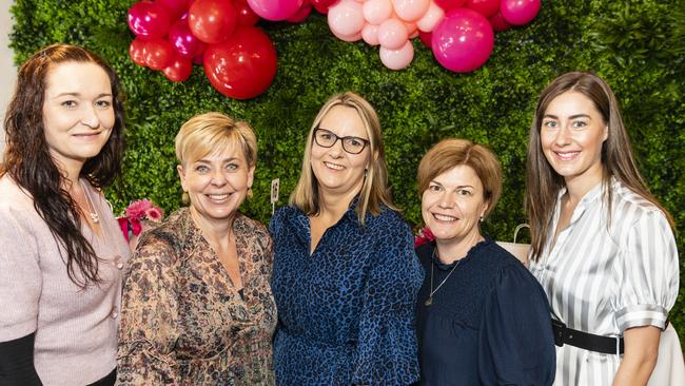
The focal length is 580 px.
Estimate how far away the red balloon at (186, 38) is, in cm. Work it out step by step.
Edges: (173, 24), (197, 58)
Physical size: about 23.3 cm
Size in the image = sqrt((197 - 173)^2 + (58 - 24)^2) = 42 px
Depth = focal length * physical size / size in the image = 580 * 23.3 / 42 = 321.8 cm
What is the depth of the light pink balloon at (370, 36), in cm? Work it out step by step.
Edges: (370, 24), (370, 45)
Physical size: about 11.6 cm
Size in the image = 45 - 24 = 21 px
Depth = focal length * physical size / size in the image = 580 * 11.6 / 21 = 320.4 cm
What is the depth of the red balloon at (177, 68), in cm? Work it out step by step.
Edges: (189, 59), (169, 80)
Physical size: about 17.3 cm
Size in the image = sqrt((189 - 169)^2 + (80 - 59)^2) = 29 px
Depth = focal length * physical size / size in the image = 580 * 17.3 / 29 = 346.0 cm
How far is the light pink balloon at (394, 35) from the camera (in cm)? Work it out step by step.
Edges: (392, 17), (392, 49)
Physical size: about 16.9 cm
Size in the image = 49 - 17 = 32 px
Depth = focal length * physical size / size in the image = 580 * 16.9 / 32 = 306.3 cm
